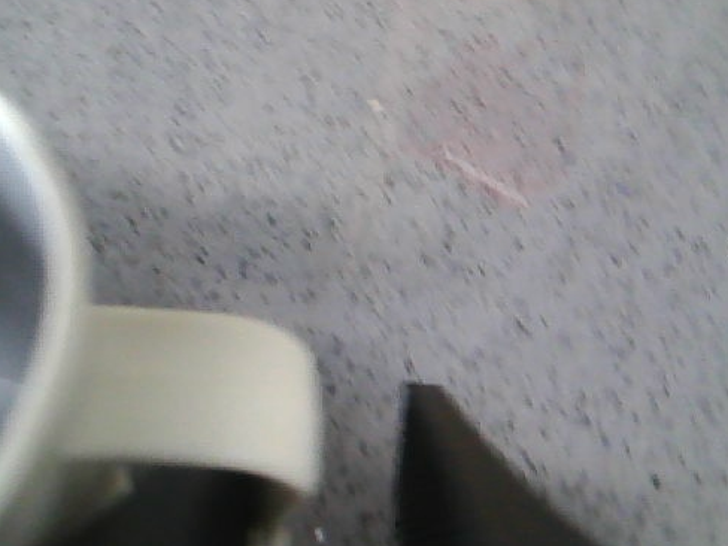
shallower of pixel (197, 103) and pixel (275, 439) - Pixel (275, 439)
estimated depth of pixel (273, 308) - 0.186 metres
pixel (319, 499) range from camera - 0.102 metres
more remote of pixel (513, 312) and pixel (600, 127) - Pixel (600, 127)
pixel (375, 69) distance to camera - 0.238 metres
